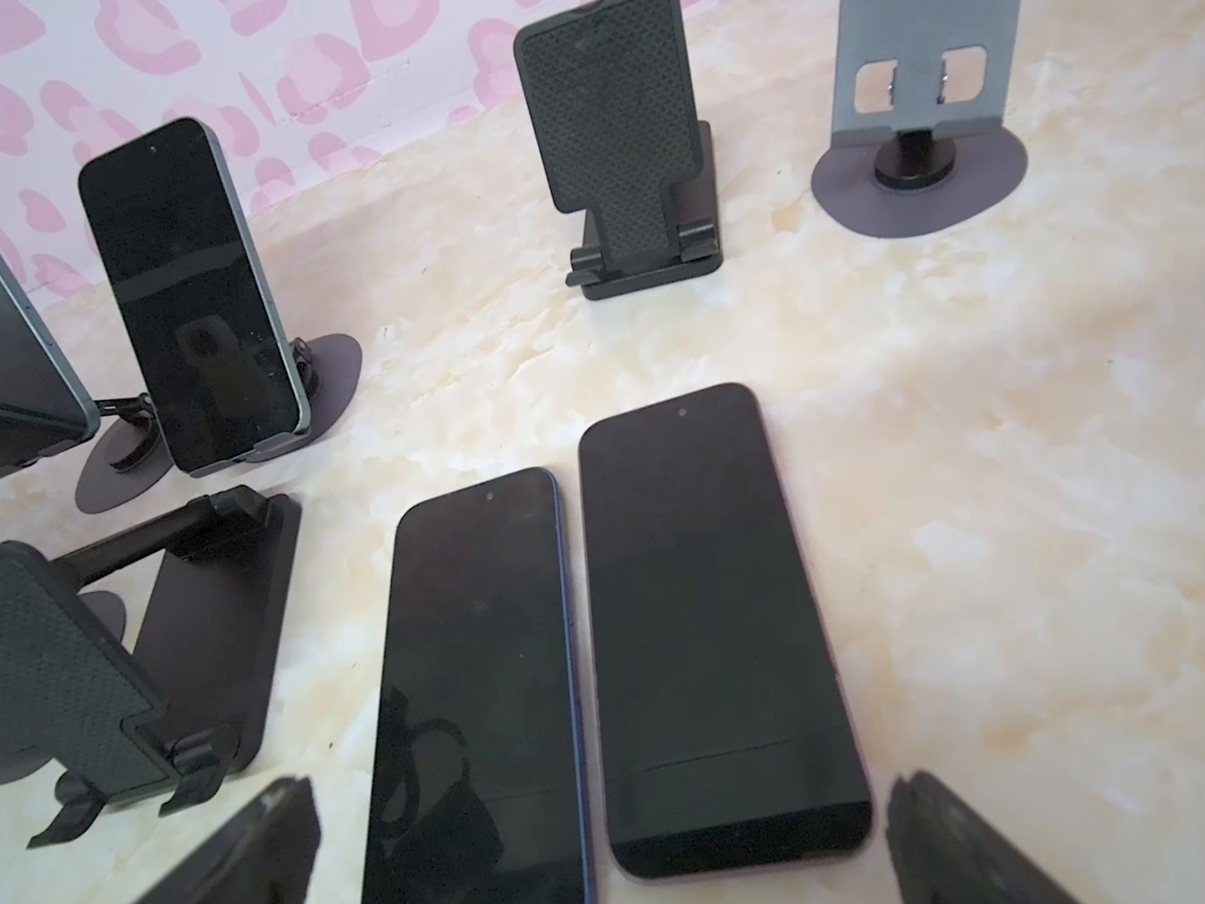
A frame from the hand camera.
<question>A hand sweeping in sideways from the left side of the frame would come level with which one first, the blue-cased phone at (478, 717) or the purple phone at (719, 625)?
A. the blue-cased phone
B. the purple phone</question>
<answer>A.</answer>
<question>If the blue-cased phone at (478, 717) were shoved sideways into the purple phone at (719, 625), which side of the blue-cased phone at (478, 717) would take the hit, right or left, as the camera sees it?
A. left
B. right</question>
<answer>B.</answer>
